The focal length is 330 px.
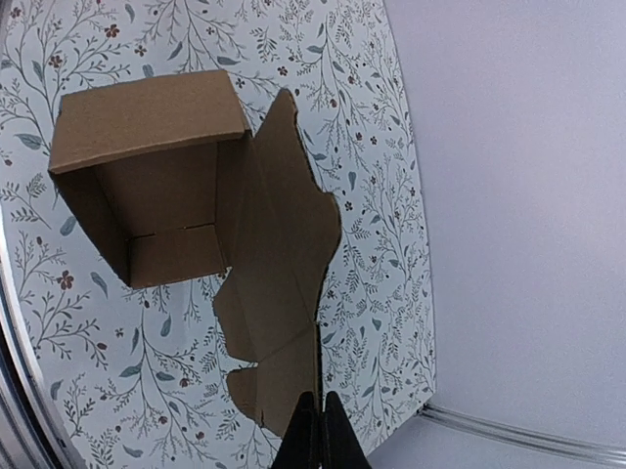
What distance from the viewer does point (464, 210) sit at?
0.621 metres

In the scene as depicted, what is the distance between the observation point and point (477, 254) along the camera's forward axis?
61.3cm

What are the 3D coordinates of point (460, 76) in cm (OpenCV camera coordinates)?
(28.7, -30.6, 56.6)

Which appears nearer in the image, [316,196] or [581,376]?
[316,196]

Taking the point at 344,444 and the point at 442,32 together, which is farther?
the point at 442,32

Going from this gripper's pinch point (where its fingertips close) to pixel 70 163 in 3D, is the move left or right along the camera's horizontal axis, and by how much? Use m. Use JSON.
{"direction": "left", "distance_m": 0.105}

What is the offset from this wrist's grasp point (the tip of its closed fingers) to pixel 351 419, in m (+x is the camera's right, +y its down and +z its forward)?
(0.066, 0.285, 0.441)

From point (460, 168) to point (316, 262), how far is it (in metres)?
0.599

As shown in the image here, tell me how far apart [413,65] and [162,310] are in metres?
0.658

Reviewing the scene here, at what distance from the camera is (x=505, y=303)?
1.902ft

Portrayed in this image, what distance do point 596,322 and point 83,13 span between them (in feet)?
2.961

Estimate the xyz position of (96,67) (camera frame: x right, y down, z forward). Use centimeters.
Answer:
(-24.4, -18.4, 28.7)

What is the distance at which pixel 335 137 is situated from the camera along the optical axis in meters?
0.518

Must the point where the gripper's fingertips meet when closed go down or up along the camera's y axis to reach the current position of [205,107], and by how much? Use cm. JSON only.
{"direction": "up", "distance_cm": 11.1}

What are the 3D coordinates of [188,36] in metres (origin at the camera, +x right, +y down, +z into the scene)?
(-0.162, -0.252, 0.358)

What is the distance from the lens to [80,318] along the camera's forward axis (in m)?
0.280

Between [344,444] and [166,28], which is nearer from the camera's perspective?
[344,444]

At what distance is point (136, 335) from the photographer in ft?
1.049

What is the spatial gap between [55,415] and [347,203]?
19.81 inches

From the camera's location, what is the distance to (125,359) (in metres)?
0.309

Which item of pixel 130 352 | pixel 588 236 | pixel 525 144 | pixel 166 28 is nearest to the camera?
pixel 130 352

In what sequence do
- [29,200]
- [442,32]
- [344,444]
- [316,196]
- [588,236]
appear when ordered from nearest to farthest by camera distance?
[344,444]
[316,196]
[29,200]
[588,236]
[442,32]

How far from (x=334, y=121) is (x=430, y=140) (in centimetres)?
24.7

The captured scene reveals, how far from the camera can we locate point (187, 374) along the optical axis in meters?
0.355

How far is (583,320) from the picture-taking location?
1.499ft

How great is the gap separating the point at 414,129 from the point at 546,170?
0.961 feet

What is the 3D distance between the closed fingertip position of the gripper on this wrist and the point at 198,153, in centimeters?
18.2
